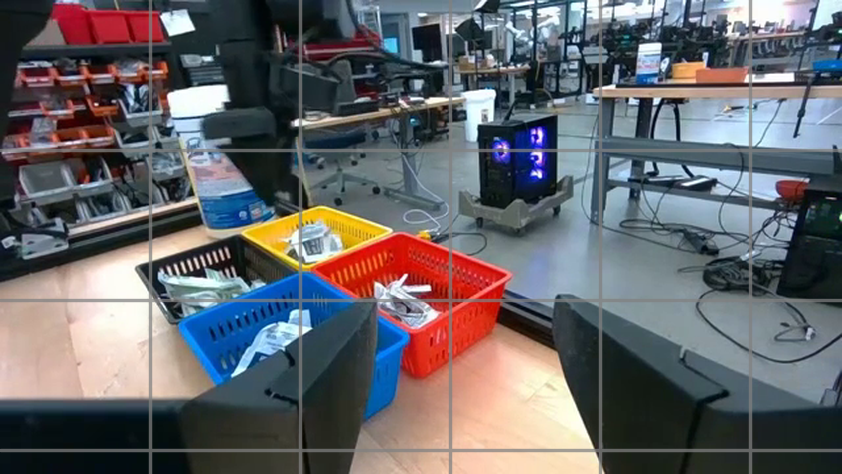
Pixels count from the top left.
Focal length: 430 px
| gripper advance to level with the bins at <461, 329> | 19.4 centimeters. |
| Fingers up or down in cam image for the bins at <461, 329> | Down. |
